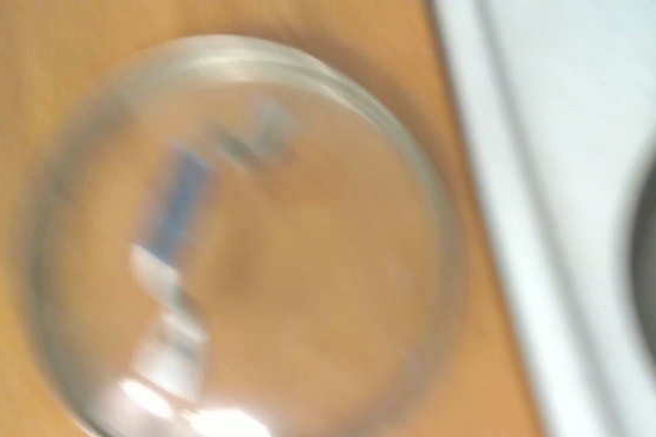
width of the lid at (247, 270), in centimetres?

Something like 17.1 centimeters.

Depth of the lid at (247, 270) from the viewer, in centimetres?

Around 28.8 centimeters.

